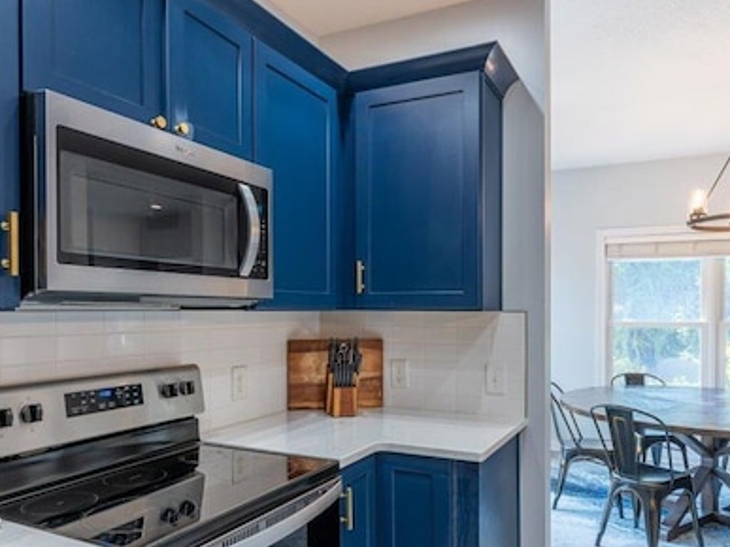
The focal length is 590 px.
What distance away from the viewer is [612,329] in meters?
5.18

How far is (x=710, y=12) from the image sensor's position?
2590mm

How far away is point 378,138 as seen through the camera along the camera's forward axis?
7.69 feet

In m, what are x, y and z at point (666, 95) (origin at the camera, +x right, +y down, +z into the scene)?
(1.82, -1.06, 3.58)

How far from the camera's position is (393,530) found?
1.88m

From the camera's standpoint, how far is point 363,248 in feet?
7.68

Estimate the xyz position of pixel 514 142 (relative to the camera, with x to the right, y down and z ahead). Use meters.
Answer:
(0.60, -0.52, 2.40)

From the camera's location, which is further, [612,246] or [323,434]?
[612,246]

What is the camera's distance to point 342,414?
234 cm

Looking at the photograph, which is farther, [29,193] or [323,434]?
[323,434]

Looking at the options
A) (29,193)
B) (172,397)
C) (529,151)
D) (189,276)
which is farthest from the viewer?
(529,151)

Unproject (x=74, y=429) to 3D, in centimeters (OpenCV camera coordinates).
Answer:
(-77, 42, 155)

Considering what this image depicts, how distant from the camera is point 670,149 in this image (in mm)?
4755

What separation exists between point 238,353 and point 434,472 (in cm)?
90

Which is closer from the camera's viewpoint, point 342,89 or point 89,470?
point 89,470

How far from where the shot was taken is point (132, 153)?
56.4 inches

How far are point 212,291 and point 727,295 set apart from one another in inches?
186

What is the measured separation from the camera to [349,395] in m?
2.36

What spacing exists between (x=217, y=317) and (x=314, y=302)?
0.36m

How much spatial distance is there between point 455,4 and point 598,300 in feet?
11.2

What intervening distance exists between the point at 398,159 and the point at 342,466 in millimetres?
1188

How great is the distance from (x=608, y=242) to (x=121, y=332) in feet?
14.7

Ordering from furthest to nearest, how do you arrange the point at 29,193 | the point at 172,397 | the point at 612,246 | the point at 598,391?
the point at 612,246 → the point at 598,391 → the point at 172,397 → the point at 29,193
